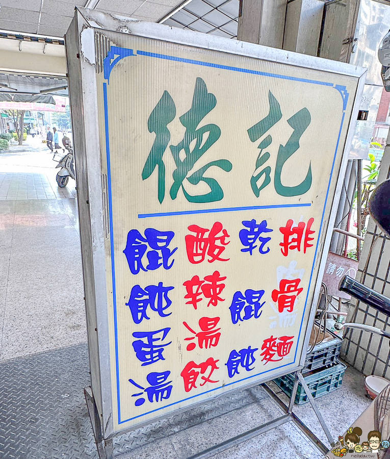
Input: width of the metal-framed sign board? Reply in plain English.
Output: Around 816 mm across.
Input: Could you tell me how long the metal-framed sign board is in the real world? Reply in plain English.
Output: About 1200 mm, I think.
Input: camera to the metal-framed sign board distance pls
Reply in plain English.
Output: 1198 mm.
